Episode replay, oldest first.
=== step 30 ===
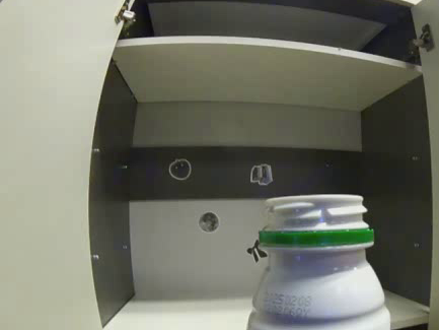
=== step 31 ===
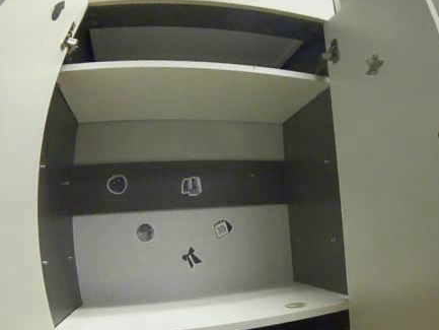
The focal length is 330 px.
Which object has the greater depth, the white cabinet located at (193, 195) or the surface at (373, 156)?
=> the white cabinet located at (193, 195)
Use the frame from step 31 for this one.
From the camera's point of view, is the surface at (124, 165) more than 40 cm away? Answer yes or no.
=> yes
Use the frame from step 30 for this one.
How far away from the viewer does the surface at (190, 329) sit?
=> 38 cm
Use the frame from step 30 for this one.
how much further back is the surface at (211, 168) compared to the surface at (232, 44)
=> 19 cm
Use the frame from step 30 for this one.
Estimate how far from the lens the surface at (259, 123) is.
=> 66 cm
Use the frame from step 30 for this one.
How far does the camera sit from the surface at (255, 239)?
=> 62 cm
